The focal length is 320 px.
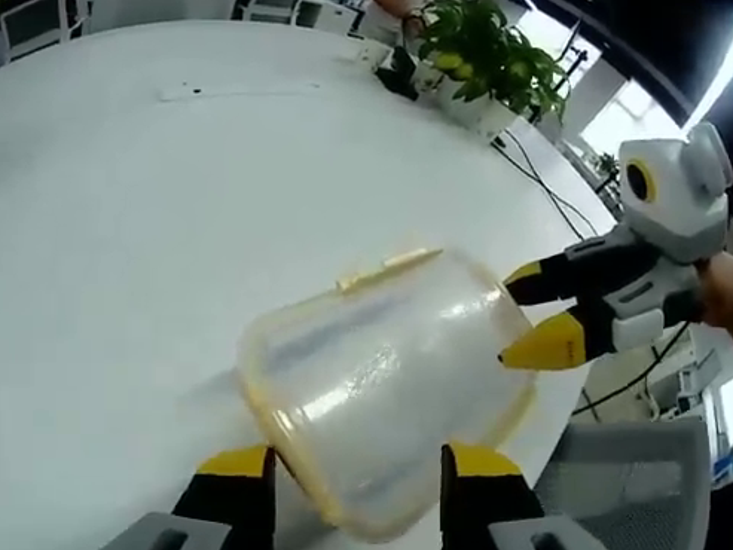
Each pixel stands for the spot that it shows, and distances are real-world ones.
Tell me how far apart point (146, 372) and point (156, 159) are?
0.660 ft

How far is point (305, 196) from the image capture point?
28.3cm

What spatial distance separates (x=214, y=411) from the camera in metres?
0.150

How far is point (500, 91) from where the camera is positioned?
57.6cm

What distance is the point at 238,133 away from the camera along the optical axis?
30.3 cm

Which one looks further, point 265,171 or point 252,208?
point 265,171

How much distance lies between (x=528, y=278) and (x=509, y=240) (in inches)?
9.67

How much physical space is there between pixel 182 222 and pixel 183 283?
0.185 feet

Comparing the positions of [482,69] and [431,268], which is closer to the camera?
[431,268]

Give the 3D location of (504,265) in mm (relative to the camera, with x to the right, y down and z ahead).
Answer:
(176, -15, 374)

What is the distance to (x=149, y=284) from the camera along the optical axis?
0.565 ft

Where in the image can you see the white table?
[84, 232]

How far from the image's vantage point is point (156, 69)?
13.16 inches

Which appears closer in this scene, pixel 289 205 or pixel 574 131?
pixel 289 205

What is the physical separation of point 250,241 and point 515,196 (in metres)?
0.506

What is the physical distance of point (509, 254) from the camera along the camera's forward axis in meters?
0.397

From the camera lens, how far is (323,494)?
0.331 ft

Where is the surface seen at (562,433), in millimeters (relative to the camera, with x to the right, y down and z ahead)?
(220, 169, 266)
